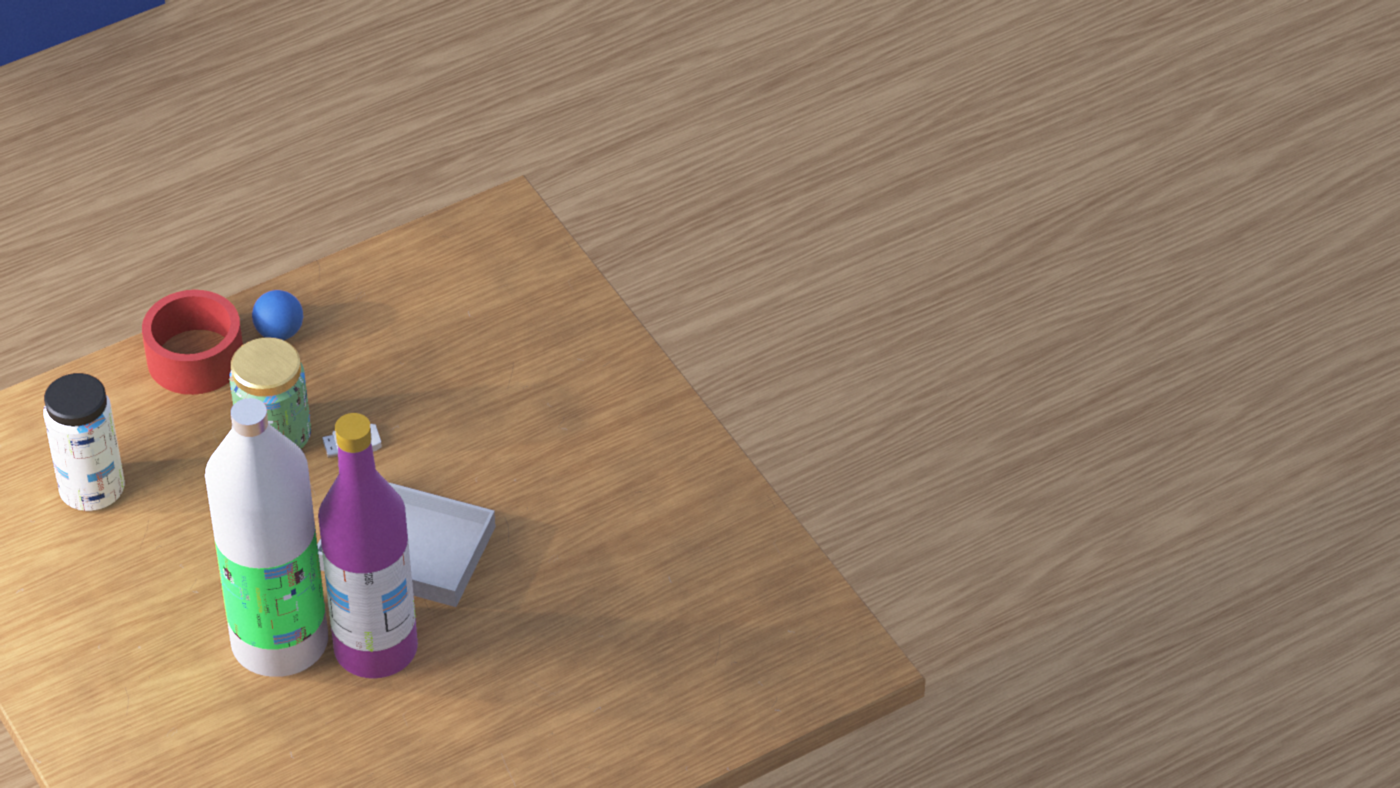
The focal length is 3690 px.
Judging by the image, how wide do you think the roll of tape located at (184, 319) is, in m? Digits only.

0.09

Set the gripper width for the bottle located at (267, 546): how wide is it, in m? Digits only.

0.09

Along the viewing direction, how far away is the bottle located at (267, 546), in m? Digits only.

3.18

